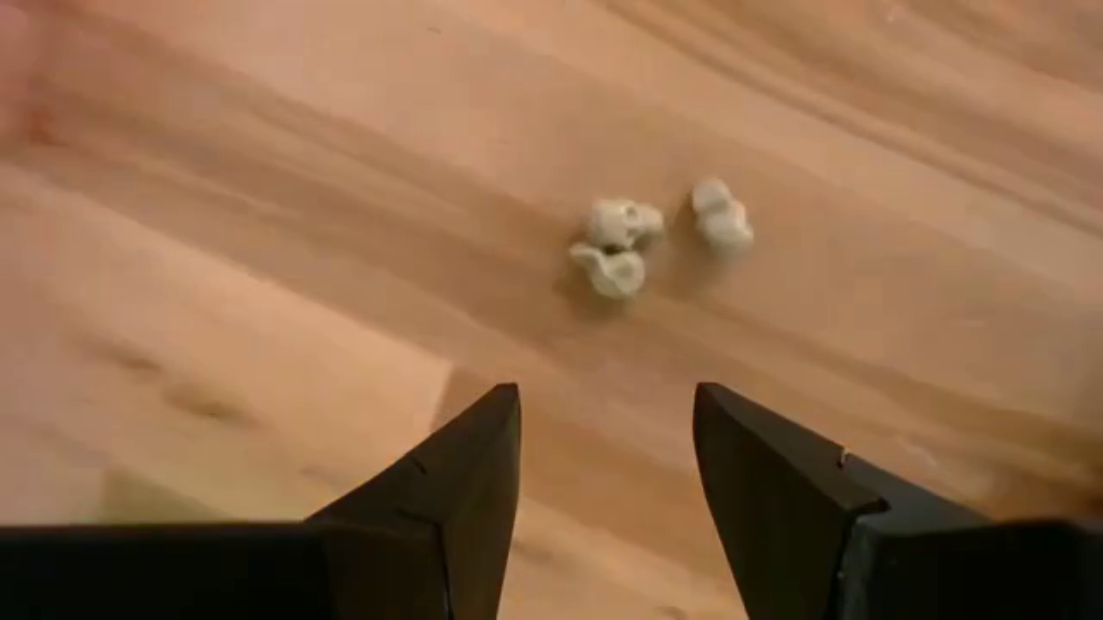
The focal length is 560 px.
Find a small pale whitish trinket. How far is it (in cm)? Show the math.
Location: (614, 269)
Opposite edges: (602, 295), (609, 254)
Span in pixels = sqrt((609 - 602)^2 + (295 - 254)^2) = 42 px
Physical span ≈ 1.1 cm
Distance = focal length * physical span / span in pixels = 560 * 1.1 / 42 = 14.7 cm
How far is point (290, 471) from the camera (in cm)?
18.4
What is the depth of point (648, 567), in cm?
17.4
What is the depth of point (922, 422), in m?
0.148
